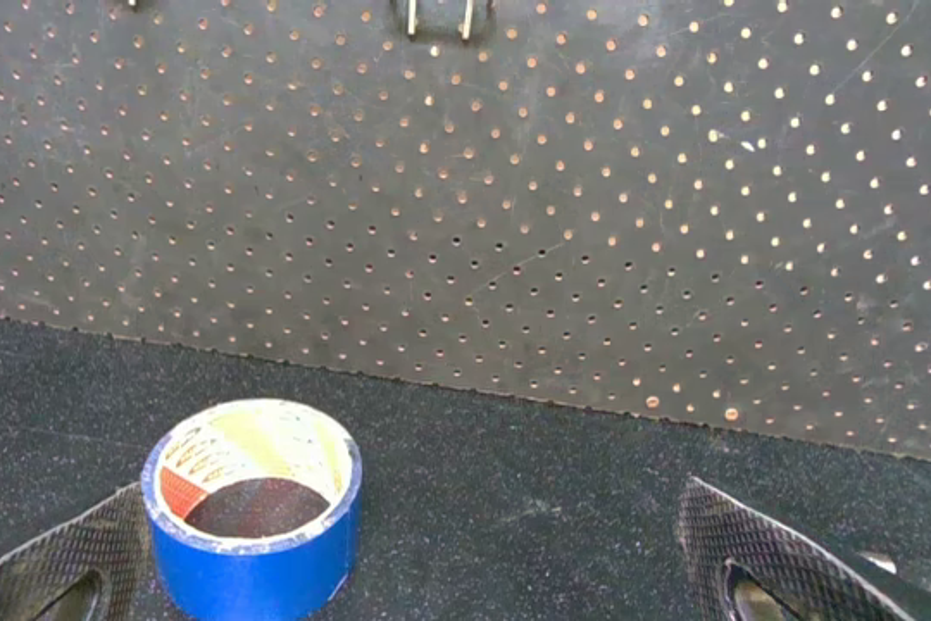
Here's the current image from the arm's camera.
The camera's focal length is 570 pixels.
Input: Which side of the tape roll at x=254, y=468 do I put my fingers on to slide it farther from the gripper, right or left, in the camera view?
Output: Right
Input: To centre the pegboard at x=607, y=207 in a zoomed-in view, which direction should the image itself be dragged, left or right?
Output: Left
